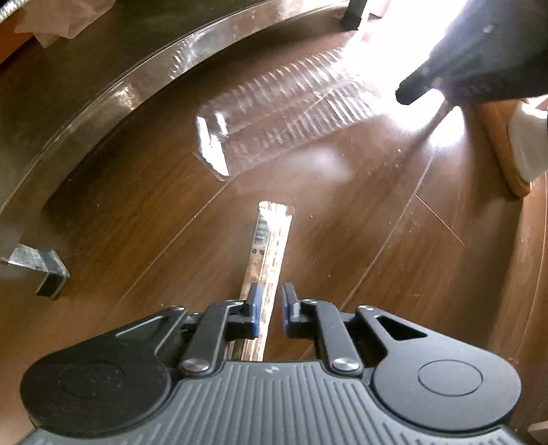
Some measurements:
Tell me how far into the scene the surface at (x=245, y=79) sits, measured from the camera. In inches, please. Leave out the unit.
10.1
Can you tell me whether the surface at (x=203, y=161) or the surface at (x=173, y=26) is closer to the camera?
surface at (x=173, y=26)
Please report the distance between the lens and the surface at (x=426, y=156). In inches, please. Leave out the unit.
10.3
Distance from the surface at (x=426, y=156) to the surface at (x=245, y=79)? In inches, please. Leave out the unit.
9.2
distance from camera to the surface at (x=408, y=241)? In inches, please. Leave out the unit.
9.2
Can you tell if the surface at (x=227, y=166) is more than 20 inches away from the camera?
No.
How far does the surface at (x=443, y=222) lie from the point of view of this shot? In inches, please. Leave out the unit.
9.6
